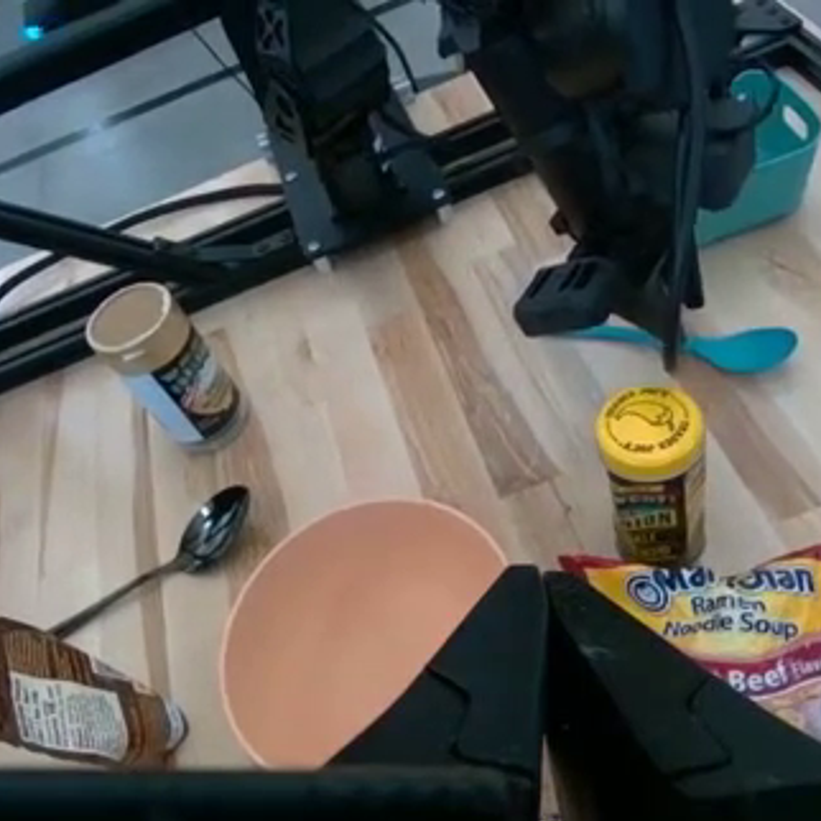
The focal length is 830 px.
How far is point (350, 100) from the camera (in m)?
0.588
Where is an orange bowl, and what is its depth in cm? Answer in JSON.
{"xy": [360, 590], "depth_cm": 45.5}
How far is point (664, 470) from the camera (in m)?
0.366
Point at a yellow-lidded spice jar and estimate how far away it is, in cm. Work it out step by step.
Position in the image: (651, 421)
Edge pixels: (610, 476), (702, 476)
Apparent span = 702 − 610 = 92 px
Physical span ≈ 4.2 cm
Depth = focal length × physical span ÷ apparent span = 830 × 4.2 ÷ 92 = 37.9 cm
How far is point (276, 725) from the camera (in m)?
0.409
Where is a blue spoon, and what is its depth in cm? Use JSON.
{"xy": [748, 353], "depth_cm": 51.7}
